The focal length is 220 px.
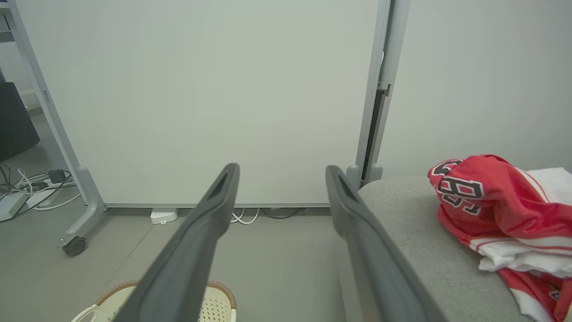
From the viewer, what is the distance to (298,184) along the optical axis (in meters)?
0.759

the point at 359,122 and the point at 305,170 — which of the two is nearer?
the point at 359,122

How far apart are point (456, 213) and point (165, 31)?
719 mm

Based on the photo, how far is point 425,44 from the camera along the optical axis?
0.548m

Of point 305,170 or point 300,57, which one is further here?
point 305,170

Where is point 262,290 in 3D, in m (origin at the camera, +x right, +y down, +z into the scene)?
(-0.060, 0.359, 0.596)

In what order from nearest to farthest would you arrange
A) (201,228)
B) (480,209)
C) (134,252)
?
1. (201,228)
2. (480,209)
3. (134,252)

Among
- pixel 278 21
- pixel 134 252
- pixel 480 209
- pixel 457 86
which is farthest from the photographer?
pixel 134 252

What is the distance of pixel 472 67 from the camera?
1.863ft

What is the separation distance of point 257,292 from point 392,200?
44.1 centimetres

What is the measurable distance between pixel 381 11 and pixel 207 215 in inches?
25.36

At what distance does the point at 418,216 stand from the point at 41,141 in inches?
95.13

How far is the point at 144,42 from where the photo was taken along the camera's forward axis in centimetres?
55.9

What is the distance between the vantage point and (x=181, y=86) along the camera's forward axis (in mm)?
610

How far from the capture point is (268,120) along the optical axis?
65.3 centimetres

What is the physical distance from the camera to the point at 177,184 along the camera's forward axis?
2.508 feet

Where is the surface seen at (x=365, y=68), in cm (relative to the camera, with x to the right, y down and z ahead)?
(22.0, -24.7, 58.2)

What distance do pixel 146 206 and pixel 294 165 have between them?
1.919ft

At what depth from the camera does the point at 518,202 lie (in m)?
0.217

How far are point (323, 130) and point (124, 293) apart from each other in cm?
63.0

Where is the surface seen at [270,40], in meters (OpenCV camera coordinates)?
(-0.034, -0.307, 0.554)

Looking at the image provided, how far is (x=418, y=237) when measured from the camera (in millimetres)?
307
